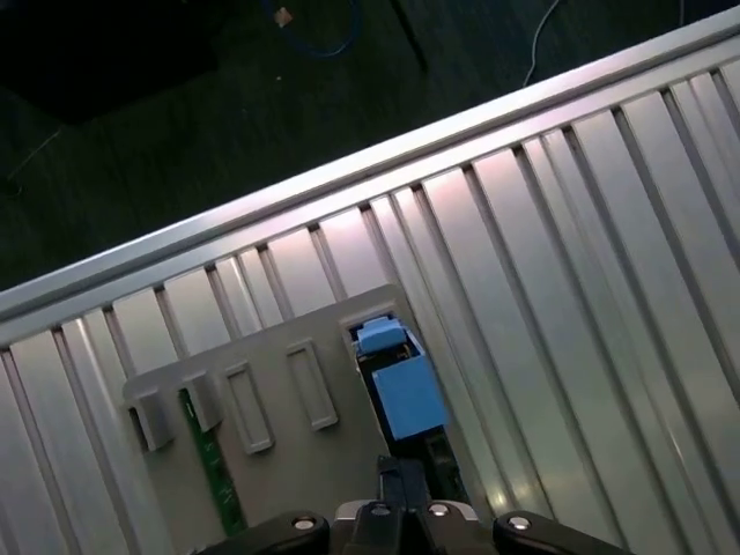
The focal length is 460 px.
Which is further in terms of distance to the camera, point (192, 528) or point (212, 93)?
point (212, 93)

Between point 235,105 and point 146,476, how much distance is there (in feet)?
3.396

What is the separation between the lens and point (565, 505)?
0.319 metres

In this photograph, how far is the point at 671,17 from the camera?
3.875ft

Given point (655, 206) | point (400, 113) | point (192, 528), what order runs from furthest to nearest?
point (400, 113), point (655, 206), point (192, 528)

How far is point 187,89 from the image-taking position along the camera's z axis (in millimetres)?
1153

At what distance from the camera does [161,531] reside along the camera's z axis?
1.034 ft

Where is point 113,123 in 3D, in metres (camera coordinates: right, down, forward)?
(-0.651, -0.406, 1.149)

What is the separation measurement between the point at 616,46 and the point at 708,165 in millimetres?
1066

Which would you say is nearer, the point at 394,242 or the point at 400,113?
the point at 394,242

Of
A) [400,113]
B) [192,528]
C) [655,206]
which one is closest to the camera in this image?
[192,528]

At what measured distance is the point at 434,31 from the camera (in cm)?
116.7

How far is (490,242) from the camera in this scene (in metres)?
0.329

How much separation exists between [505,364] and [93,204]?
1.163 m

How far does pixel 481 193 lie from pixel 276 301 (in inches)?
6.59

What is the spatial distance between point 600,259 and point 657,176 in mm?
75

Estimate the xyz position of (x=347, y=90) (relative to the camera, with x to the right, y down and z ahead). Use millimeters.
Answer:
(-58, -486, 1152)

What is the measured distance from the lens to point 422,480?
133 mm

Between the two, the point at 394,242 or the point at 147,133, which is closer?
the point at 394,242

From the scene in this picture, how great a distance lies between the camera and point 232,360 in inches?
12.39

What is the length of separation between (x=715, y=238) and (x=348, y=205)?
0.875ft

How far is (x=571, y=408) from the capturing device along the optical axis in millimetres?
324

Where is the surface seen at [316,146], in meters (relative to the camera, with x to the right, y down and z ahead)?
(-0.135, -0.341, 1.138)
